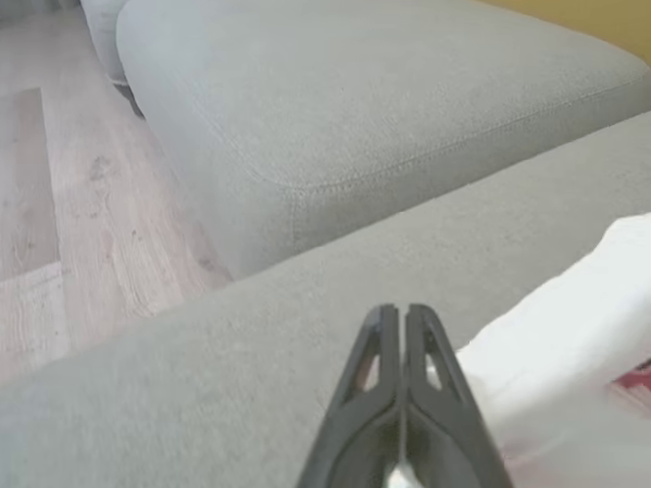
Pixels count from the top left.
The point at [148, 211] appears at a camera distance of 118.7 cm.
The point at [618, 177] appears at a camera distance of 35.9 cm.
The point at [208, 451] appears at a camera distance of 23.7 cm.
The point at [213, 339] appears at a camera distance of 30.3 cm.
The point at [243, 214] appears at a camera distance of 56.8 cm.
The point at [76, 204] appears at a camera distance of 126.1 cm.
